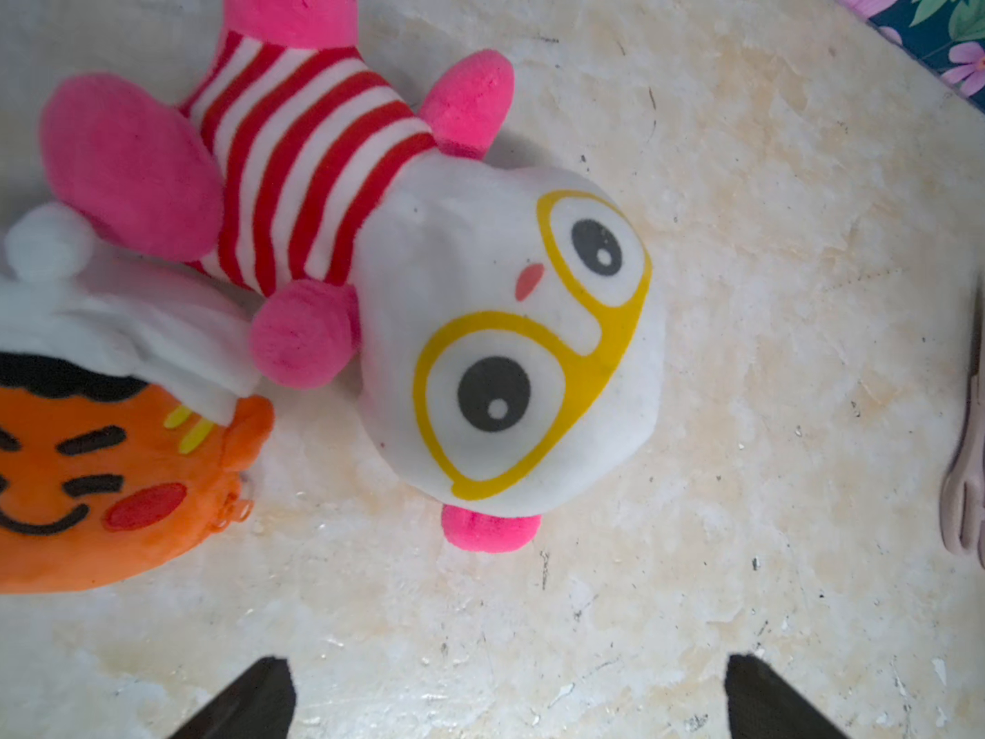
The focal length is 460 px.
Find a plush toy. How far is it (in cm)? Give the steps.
Location: (449, 266)
Opposite edges: (212, 66), (641, 443)
Size in pixels = √((641 − 212)² + (443 − 66)²) = 571 px
Actual size ≈ 17.5 cm
Depth = focal length × actual size ÷ size in pixels = 460 × 17.5 ÷ 571 = 14.1 cm
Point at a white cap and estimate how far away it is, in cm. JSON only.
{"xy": [34, 289], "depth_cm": 10.7}
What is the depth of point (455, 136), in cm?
16.2
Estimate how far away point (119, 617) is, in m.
0.164
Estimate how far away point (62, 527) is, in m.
0.120
